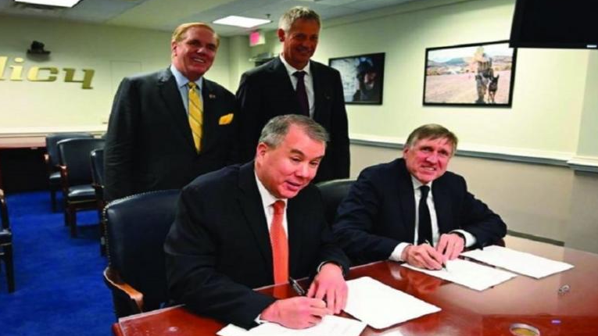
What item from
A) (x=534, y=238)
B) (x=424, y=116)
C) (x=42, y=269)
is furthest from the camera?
(x=424, y=116)

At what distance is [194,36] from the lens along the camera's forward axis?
2180 millimetres

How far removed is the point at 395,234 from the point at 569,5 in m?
1.52

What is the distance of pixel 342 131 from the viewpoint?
264 centimetres

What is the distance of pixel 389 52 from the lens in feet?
19.0

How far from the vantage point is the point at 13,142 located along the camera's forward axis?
6.68 meters

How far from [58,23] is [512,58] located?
22.0 ft

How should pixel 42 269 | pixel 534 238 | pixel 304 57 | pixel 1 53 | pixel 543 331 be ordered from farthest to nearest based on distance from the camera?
1. pixel 1 53
2. pixel 534 238
3. pixel 42 269
4. pixel 304 57
5. pixel 543 331

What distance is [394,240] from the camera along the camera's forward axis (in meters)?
1.77

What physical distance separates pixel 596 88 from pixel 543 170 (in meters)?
1.03

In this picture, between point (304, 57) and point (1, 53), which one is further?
point (1, 53)

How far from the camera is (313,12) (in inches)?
90.8

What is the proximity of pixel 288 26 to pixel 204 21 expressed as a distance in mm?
5156

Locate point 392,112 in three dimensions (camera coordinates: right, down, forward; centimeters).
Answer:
(123, -73, 583)

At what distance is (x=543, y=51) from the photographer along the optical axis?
428 centimetres

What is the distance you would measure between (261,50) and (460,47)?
418cm

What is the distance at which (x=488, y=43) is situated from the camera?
4714 millimetres

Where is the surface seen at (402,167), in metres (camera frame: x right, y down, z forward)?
(0.46, 0.00, 1.97)

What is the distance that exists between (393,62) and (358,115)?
0.93 m

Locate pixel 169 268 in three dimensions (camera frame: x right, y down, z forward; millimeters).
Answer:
(-385, 298, 1301)

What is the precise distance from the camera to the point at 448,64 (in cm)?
510

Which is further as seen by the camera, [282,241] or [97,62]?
[97,62]

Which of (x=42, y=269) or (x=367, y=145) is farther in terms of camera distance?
(x=367, y=145)
